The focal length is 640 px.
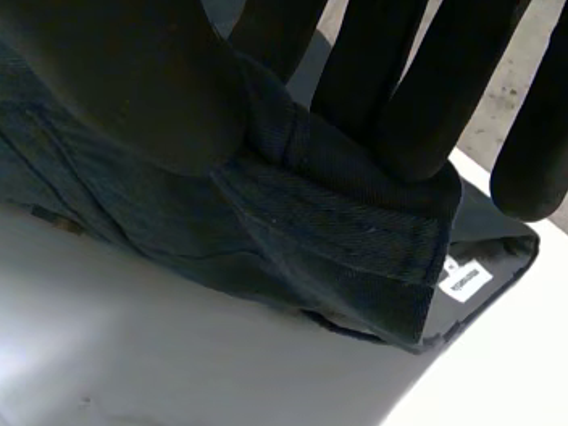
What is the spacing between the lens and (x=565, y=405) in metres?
0.329

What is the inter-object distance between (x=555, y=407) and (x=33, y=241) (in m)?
0.265

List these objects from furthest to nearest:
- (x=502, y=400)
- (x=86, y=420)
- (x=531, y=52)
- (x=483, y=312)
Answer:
(x=531, y=52)
(x=483, y=312)
(x=502, y=400)
(x=86, y=420)

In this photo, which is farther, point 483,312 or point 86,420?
point 483,312

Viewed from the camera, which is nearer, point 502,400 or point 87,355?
point 87,355

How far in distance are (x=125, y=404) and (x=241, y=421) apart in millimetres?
39

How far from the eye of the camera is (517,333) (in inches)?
14.54

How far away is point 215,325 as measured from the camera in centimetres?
23.9

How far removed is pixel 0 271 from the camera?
211mm

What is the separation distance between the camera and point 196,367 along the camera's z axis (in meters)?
0.221

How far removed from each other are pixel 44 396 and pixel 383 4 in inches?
5.60

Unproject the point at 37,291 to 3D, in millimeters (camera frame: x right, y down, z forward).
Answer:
(-79, 25, 212)

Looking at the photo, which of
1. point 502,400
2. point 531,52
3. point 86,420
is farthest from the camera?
point 531,52

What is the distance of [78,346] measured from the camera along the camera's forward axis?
204mm

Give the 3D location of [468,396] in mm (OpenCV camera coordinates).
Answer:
(85, 85, 290)

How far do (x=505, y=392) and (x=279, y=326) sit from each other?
13.1 cm

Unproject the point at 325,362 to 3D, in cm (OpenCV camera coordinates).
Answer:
(1.7, 5.9, 25.4)

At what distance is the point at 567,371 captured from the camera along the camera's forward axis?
1.192 ft

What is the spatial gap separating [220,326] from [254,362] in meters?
0.018

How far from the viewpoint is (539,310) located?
0.415 metres

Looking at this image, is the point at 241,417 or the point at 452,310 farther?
the point at 452,310

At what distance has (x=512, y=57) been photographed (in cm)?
59.5

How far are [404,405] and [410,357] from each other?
0.032m
